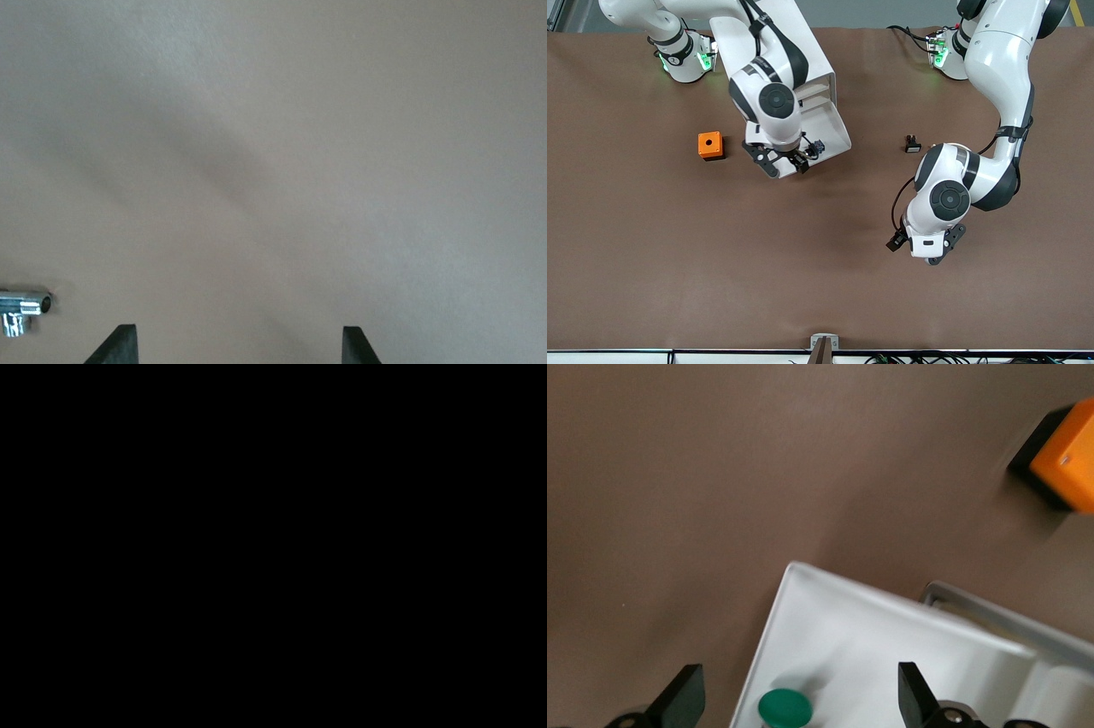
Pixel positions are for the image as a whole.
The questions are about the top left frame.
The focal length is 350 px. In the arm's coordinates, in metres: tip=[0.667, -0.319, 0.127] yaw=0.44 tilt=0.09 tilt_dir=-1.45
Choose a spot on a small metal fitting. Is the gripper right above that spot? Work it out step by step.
Small metal fitting: pixel (12, 306)
Going straight down, the gripper lands at: (253, 262)
Error right in the image ≈ -0.203 m
Error up in the image ≈ -0.032 m
Image right, in the arm's axes = (cos(yaw), sin(yaw)) = (cos(0.44), sin(0.44)) = (0.905, 0.426)
Image up, in the arm's axes = (-sin(yaw), cos(yaw)) = (-0.426, 0.905)
Move = error right × image right + error up × image up = -0.203 × (0.905, 0.426) + (-0.032) × (-0.426, 0.905) = (-0.170, -0.115) m
Goal = tip + move = (0.667, -0.319) + (-0.170, -0.115) = (0.497, -0.434) m
Length of the move = √((-0.170)² + (-0.115)²) = 0.205 m
Lined up (within 0.02 m)? 0.205 ≥ 0.02, so no
